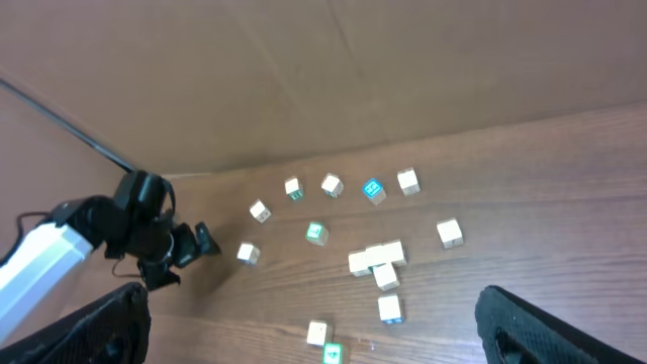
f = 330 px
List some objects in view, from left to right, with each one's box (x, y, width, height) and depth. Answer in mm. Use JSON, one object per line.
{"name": "white cube", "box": [238, 242, 22, 23], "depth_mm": 662}
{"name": "white cube", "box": [250, 199, 21, 23], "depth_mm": 720}
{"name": "white cube", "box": [285, 177, 18, 23], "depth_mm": 705}
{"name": "white cube", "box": [306, 321, 27, 26], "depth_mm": 509}
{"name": "green and white cube", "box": [306, 221, 23, 25], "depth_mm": 614}
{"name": "white cube", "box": [321, 173, 23, 25], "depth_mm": 663}
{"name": "white cube", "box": [349, 251, 23, 26], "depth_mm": 545}
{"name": "blue and white cube", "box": [363, 178, 23, 27], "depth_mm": 611}
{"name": "white cube", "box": [365, 244, 25, 24], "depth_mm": 541}
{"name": "white cube", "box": [373, 263, 26, 28], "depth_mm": 516}
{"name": "white cube", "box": [378, 294, 25, 30], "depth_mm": 485}
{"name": "white cube", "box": [382, 240, 25, 27], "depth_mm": 528}
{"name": "white cube", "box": [397, 168, 24, 27], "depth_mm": 591}
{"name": "white cube", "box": [437, 218, 27, 31], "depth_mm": 506}

